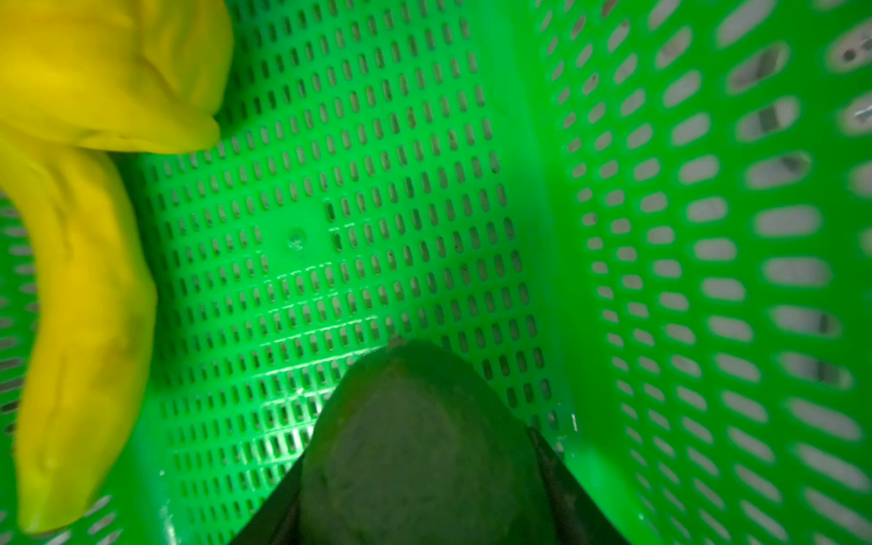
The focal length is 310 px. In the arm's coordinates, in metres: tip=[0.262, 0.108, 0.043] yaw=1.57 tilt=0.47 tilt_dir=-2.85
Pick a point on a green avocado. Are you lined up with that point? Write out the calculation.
Green avocado: at (388, 468)
Where the gripper would land: (441, 408)
Error right in the image ≈ -0.004 m
Error up in the image ≈ 0.014 m, ignoring height (the point only appears below the landing spot because of the viewpoint)
Image right, in the arm's axes = (cos(yaw), sin(yaw)) = (cos(1.57), sin(1.57)) = (0.001, 1.000)
Image up, in the arm's axes = (-sin(yaw), cos(yaw)) = (-1.000, 0.001)
Move = error right · image right + error up · image up = -0.004 · (0.001, 1.000) + 0.014 · (-1.000, 0.001) = (-0.014, -0.004) m
Target = tip + move = (0.262, 0.108) + (-0.014, -0.004) = (0.248, 0.104) m
Length of the move = √((-0.014)² + (-0.004)²) = 0.015 m
Lined up (within 0.02 m)? 0.015 < 0.02, so yes
